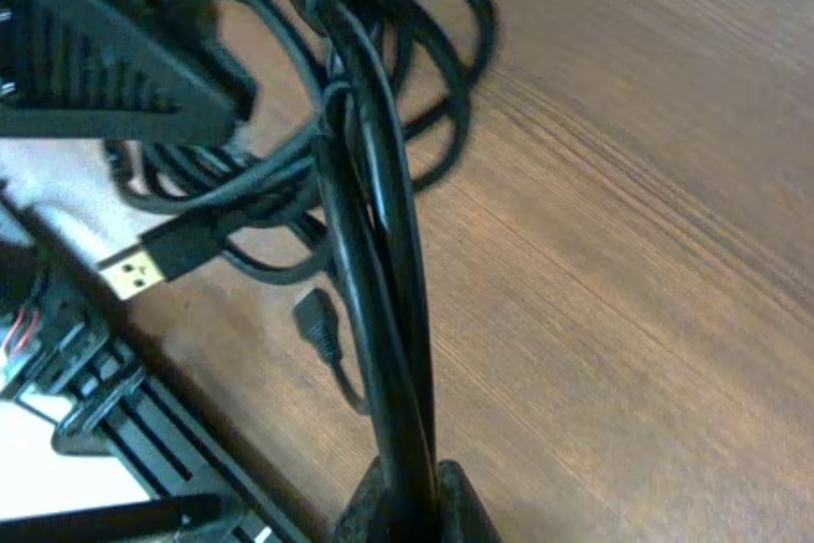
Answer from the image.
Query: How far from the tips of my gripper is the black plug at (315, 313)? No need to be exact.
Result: Around 343 mm
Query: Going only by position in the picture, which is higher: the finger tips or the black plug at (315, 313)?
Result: The black plug at (315, 313)
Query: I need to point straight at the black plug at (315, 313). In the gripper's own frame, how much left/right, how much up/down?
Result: Left by 82 mm / down by 133 mm
